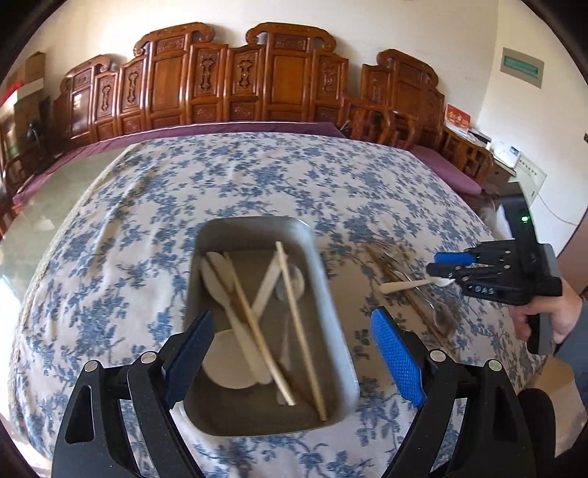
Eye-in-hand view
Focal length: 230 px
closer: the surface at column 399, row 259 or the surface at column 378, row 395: surface at column 378, row 395
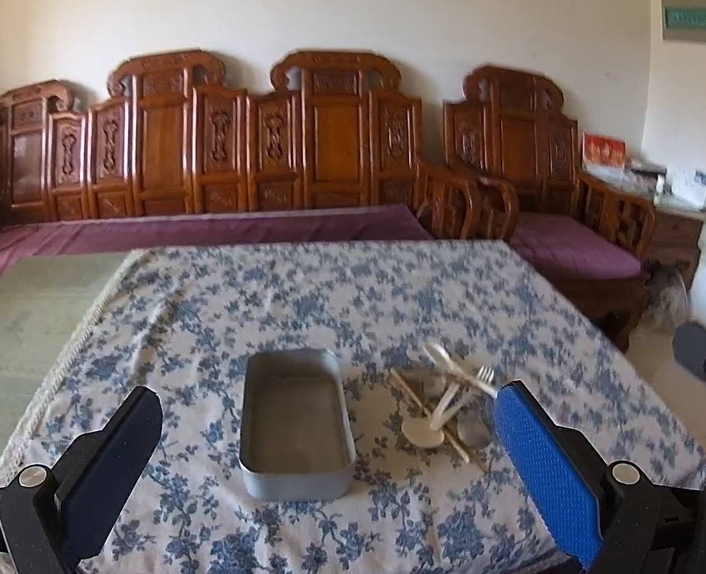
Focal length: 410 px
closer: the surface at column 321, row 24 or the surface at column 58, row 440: surface at column 58, row 440
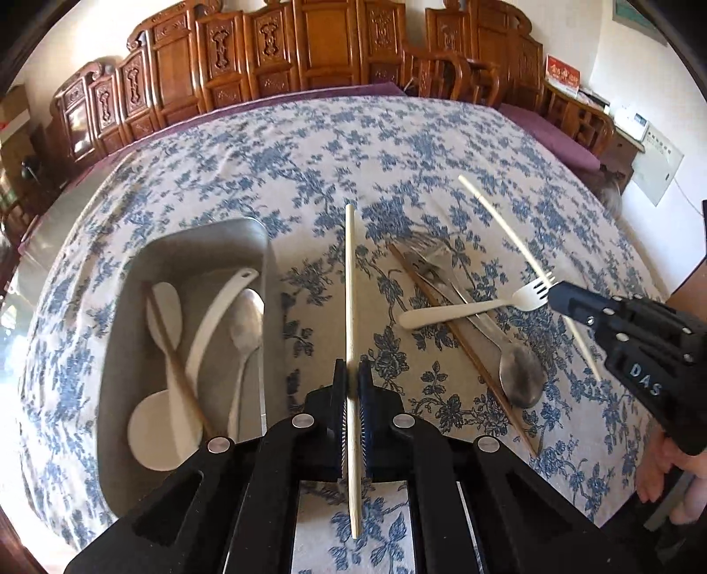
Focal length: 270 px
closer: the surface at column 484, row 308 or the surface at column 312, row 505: surface at column 312, row 505
